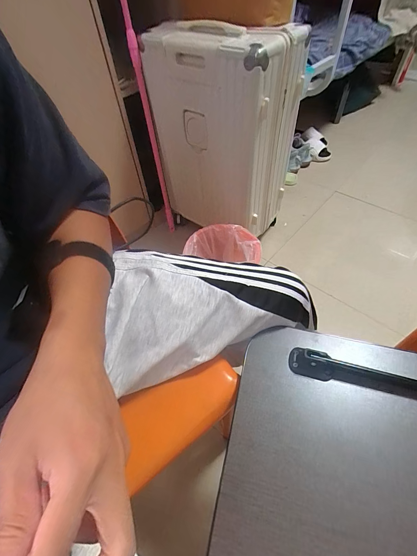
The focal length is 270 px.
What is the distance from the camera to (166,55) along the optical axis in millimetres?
786

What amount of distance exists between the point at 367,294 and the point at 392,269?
7.04 inches

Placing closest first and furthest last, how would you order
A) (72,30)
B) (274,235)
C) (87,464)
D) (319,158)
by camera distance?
(87,464)
(72,30)
(274,235)
(319,158)

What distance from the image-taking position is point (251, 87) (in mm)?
690

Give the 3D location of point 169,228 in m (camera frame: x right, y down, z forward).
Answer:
(-0.179, -0.228, 1.240)

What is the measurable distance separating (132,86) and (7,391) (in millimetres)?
955

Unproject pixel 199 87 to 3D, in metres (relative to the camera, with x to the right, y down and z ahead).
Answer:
(-0.024, -0.537, 0.766)

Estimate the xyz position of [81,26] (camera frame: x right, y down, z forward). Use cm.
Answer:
(-34.8, -68.8, 74.4)

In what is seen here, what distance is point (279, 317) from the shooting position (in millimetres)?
418

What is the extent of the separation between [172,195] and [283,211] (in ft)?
1.706

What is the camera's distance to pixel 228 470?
31.9 centimetres

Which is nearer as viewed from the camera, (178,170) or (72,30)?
(72,30)

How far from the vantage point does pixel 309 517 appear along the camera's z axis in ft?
0.948

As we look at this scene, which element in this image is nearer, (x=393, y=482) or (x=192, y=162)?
(x=393, y=482)

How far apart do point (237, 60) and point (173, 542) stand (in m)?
1.080

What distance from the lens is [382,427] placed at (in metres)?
0.342

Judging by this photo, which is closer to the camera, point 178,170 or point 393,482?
point 393,482

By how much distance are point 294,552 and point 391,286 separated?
4.636 ft

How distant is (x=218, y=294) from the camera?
0.386m

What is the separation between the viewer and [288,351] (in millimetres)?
406

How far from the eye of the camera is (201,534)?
573 mm

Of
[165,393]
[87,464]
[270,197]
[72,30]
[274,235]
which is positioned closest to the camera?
[87,464]

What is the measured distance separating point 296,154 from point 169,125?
790mm
